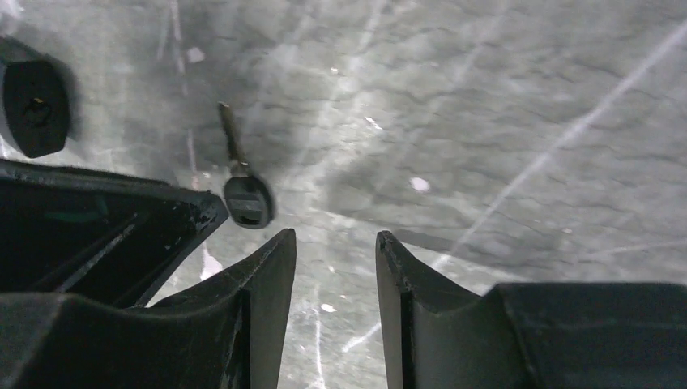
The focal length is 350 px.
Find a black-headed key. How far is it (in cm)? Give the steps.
Pixel: (249, 198)
Edge pixels: (218, 106), (259, 229)
Size in pixels = √((259 - 218)² + (229 - 106)²) = 130 px
True size ≈ 6.3 cm
Distance = focal length · true size / size in pixels = 350 · 6.3 / 130 = 17.0 cm
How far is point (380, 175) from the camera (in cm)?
14.5
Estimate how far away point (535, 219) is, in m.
0.128
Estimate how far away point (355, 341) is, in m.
0.198
